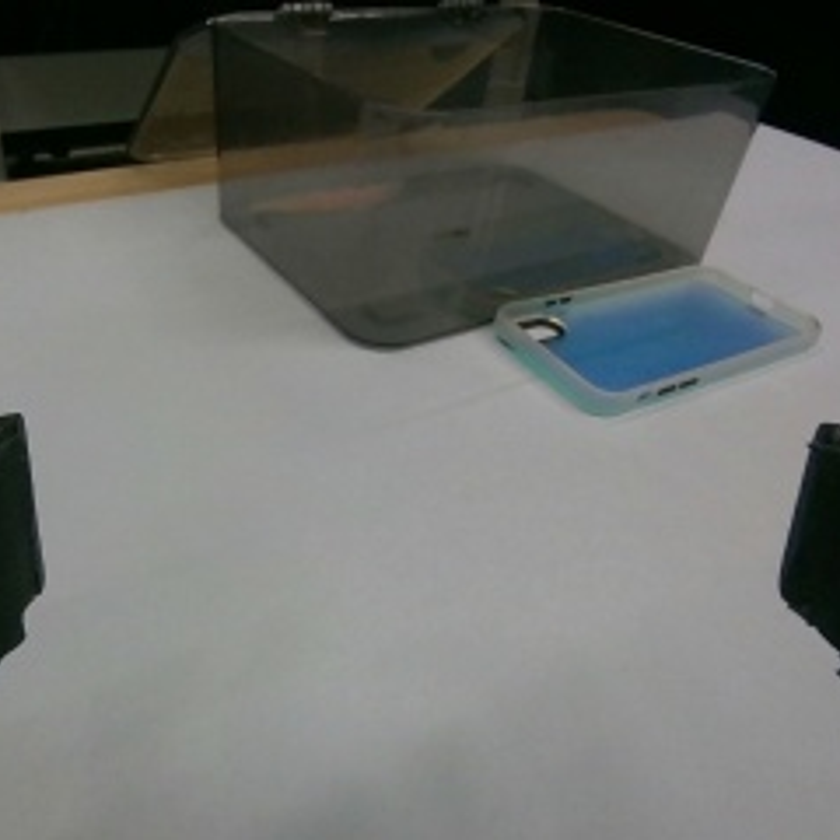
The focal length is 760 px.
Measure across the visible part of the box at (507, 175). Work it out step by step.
Physical size: about 25.4 cm
Edge pixels: (222, 175), (733, 175)
Size in pixels = 733 - 222 = 511 px
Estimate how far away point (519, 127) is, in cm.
28.7
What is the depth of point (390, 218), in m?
0.285
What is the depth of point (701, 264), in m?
0.420
